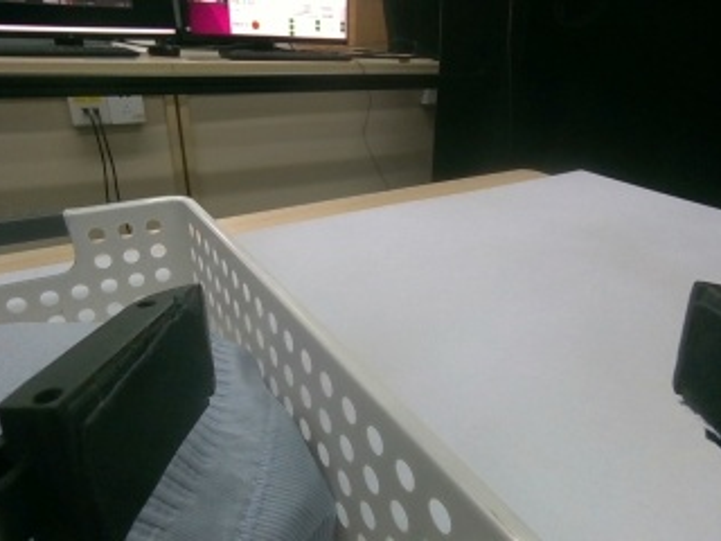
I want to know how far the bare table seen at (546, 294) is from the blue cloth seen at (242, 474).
11.2 inches
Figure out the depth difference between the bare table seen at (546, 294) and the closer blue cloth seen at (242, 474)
8.5 inches
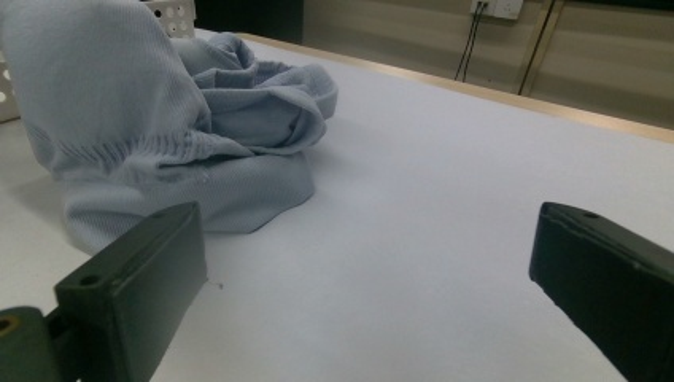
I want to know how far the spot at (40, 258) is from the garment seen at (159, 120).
4.0 inches
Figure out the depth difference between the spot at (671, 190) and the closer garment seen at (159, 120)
3.2 inches
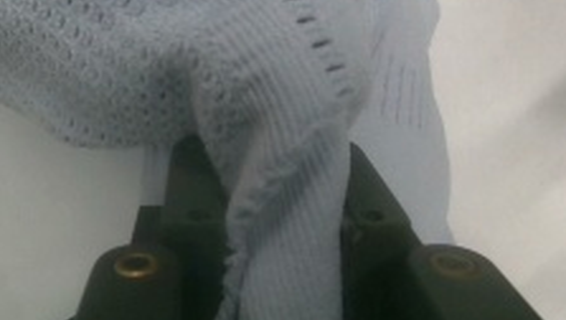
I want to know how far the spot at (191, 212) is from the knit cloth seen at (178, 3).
1.3 inches
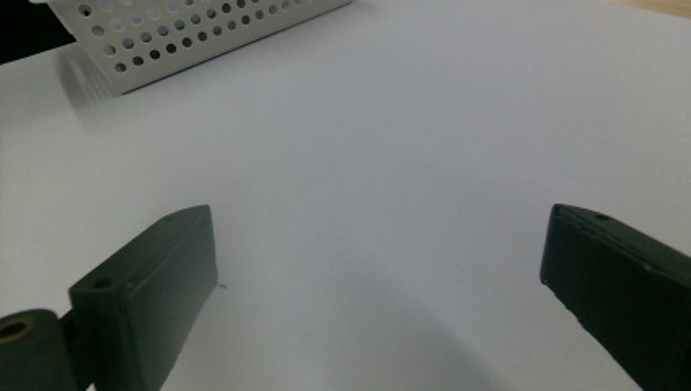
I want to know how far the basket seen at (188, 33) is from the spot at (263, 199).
8.0 inches
